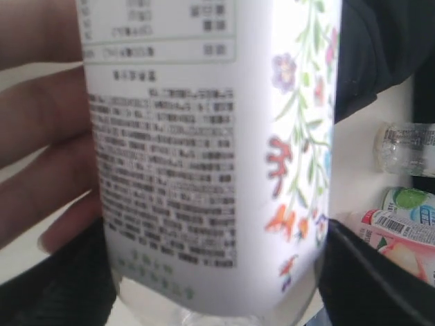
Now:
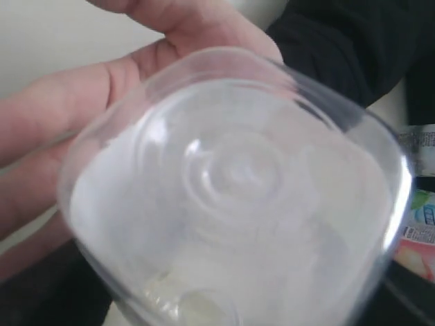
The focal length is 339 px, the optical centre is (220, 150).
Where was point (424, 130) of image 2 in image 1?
[431, 129]
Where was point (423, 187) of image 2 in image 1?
[422, 187]
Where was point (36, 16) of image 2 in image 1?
out of view
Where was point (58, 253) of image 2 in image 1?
on the gripper
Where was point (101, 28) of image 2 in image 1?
out of view
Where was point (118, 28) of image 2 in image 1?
out of view
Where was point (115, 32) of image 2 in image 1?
out of view
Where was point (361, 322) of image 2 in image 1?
on the gripper
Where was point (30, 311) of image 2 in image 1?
on the gripper
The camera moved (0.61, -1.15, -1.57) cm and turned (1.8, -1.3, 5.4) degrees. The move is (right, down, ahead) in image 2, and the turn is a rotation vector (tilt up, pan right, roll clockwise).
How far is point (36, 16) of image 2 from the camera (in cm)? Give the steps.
Match in image 1: out of view, so can't triangulate
Estimated depth ≈ 19.0 cm
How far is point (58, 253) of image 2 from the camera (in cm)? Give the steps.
Match in image 1: it moves with the camera, so can't triangulate
Estimated depth ≈ 8.8 cm
